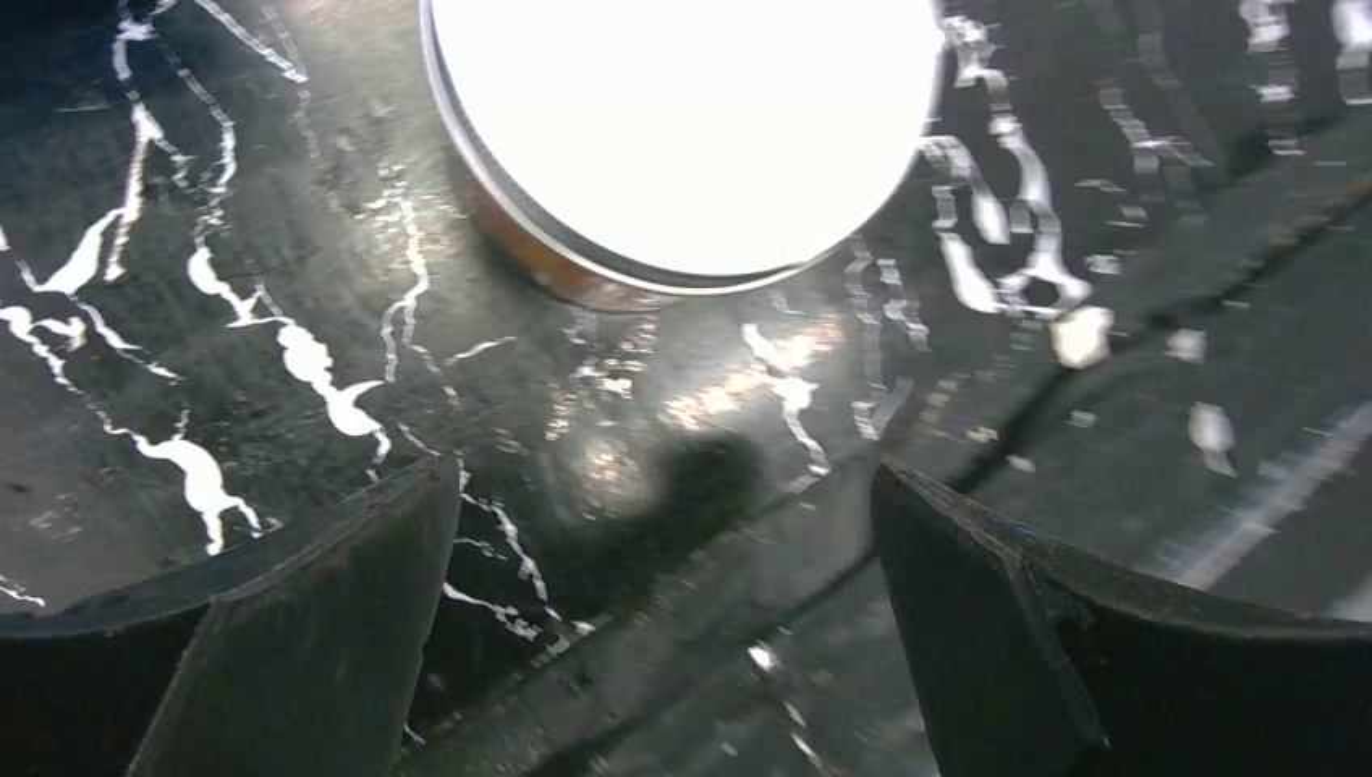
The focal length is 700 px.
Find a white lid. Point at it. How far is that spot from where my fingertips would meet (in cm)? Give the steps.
Where the fingertips would meet: pixel (662, 478), depth ≈ 14.9 cm
White lid: pixel (702, 125), depth ≈ 10.5 cm
Forward = object depth − fingertip depth = 10.5 − 14.9 = -4.4 cm
Right of the fingertips ≈ 0.7 cm
Down from the fingertips ≈ -5.8 cm
Straight-line distance = √(forward² + right² + down²) = √((-4.4)² + 0.7² + (-5.8)²) = 7.3 cm
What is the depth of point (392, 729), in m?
0.12
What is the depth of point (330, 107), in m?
0.15
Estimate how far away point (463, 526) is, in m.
0.17
